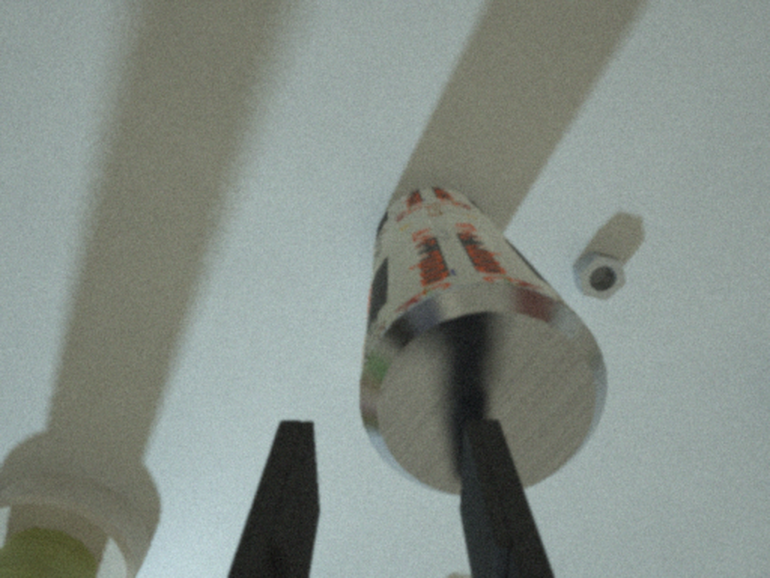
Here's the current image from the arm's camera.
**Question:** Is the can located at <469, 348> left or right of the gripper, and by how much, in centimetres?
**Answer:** Right: 1.6 centimetres.

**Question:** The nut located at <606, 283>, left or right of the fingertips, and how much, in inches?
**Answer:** Right: 4.0 inches.

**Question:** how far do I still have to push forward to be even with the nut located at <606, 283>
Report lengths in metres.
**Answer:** 0.133 metres.

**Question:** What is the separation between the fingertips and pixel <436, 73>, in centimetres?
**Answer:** 16.3 centimetres.

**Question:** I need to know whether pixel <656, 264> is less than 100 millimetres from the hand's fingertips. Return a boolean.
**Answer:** False

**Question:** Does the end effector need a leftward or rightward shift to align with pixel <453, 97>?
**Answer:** Right.

